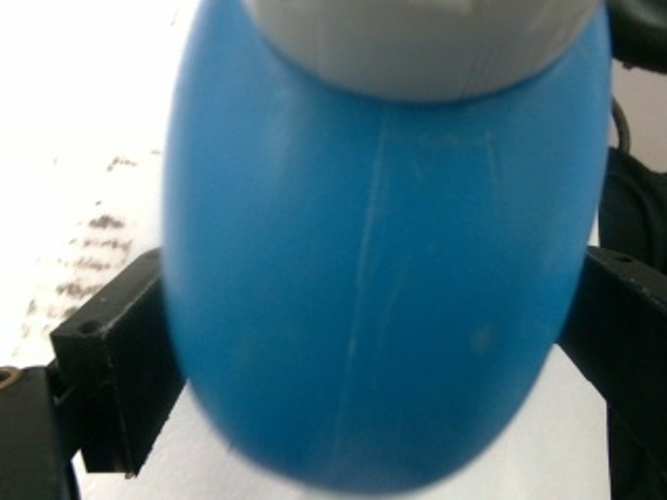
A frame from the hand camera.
Depth reading at the point at (645, 103)? [cm] Format: JSON
=> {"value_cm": 105.3}
In the actual world, the blue wall at (384, 271) is how far from the point at (661, 305)? [cm] Format: JSON
=> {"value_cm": 4.5}
What distance separates the point at (169, 290) from the point at (107, 34)? [cm] Format: JSON
=> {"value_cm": 23.7}
Give the depth of the blue wall at (384, 271) relative to the camera. [cm] Format: JSON
=> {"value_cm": 7.4}
Compared with the point at (661, 305), is the point at (32, 240) farther from the camera? Format: JSON
=> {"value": true}
What's the depth of the point at (124, 305) in this frame? [cm] Format: JSON
=> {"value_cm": 7.5}
What's the front-to-back distance from the point at (169, 290) to the point at (107, 34), relative to the camera? [cm] Format: JSON
=> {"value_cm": 17.1}
